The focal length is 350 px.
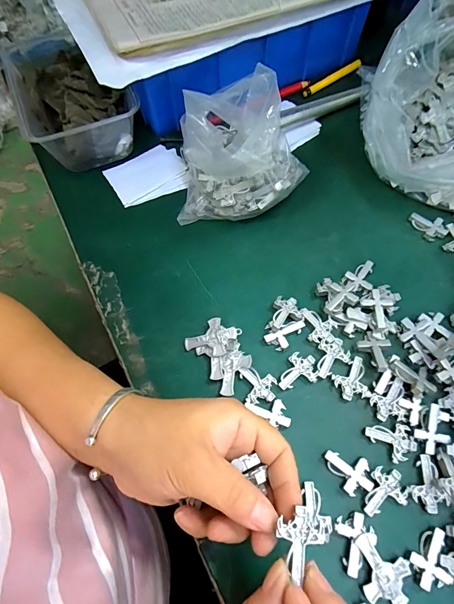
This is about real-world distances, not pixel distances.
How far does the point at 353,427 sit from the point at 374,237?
0.173m

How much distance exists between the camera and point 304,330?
0.291 metres

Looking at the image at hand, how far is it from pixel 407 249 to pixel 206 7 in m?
0.293

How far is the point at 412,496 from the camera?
23.5 cm

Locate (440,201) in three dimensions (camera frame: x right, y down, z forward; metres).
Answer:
(0.202, -0.095, 0.331)

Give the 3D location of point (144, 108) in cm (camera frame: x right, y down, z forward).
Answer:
(-8.3, -19.5, 35.3)

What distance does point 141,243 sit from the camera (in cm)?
33.7

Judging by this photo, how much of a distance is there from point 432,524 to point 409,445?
0.159ft

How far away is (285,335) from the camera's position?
0.288 metres

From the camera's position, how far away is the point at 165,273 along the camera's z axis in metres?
0.320

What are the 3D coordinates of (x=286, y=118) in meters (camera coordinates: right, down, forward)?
(0.064, -0.199, 0.378)

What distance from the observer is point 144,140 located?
40.7 centimetres

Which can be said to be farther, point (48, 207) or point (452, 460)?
point (48, 207)

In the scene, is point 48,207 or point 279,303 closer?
point 279,303

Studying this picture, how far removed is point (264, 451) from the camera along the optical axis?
0.206m

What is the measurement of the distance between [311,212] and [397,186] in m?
0.093

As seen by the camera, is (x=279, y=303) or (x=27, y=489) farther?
(x=279, y=303)

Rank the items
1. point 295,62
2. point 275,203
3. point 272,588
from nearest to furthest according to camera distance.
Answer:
point 272,588
point 275,203
point 295,62

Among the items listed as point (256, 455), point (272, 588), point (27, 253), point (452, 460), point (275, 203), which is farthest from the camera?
point (27, 253)

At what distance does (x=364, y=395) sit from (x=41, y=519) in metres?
0.222

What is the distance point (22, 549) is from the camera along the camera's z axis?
17.5cm

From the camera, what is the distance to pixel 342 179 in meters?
0.363

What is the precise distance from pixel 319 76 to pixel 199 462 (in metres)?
0.442
